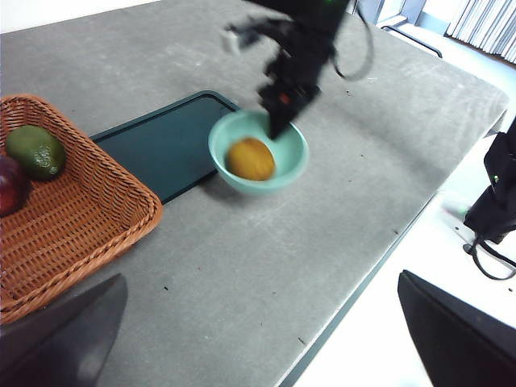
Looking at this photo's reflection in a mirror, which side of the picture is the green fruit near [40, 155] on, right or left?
right
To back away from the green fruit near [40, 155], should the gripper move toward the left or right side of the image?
right
